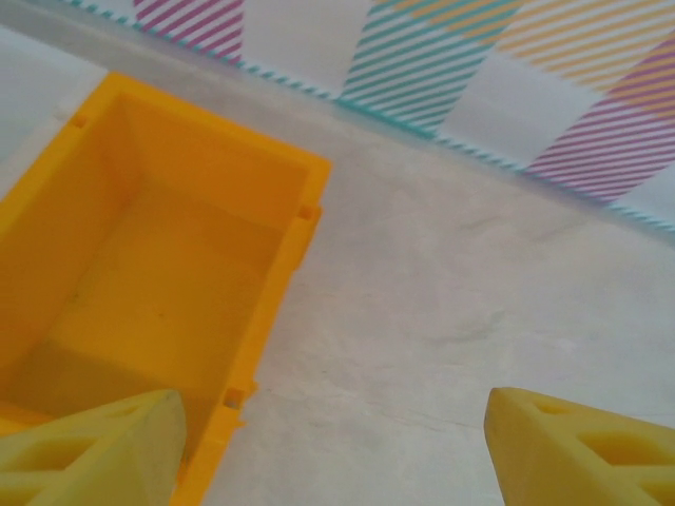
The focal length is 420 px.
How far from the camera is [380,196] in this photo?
307 millimetres

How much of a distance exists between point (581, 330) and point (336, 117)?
0.801 ft

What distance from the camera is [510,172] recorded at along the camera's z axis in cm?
35.8

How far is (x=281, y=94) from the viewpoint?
32.6 centimetres

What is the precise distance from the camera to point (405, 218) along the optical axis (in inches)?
11.96

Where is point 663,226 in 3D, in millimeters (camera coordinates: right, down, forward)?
(303, -26, 374)

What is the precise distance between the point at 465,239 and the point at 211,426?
22.5 cm

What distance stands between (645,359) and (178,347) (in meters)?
0.326

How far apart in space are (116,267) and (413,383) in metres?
0.192

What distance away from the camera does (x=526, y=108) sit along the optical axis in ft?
1.008

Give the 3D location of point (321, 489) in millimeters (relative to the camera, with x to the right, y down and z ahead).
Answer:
(-6, 127, 222)

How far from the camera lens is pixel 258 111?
314mm

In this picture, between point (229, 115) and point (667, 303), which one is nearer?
point (229, 115)

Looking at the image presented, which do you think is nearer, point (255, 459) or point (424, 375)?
point (255, 459)

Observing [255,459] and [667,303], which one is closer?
[255,459]

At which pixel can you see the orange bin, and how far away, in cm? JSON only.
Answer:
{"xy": [149, 296], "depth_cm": 23.9}

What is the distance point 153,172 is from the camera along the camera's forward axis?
10.12 inches

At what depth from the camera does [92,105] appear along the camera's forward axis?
194mm
